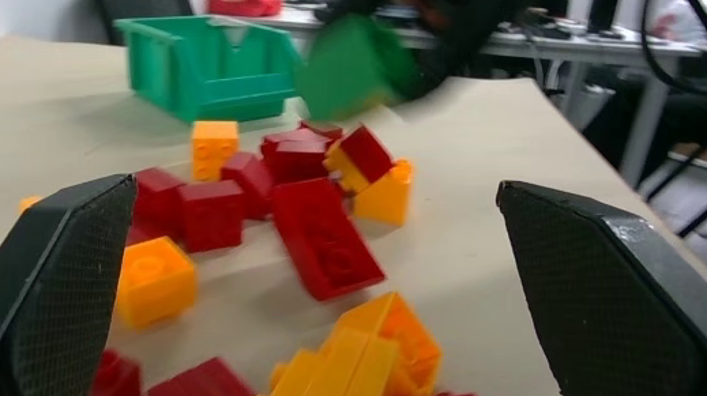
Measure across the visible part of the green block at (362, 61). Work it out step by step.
Actual size ≈ 5.4 cm
Opposite edges: (296, 82), (404, 49)
Apparent size = √((404 − 296)² + (82 − 49)²) = 113 px
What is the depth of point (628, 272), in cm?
6.6
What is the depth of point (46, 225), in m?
0.072
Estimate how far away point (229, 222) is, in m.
0.282
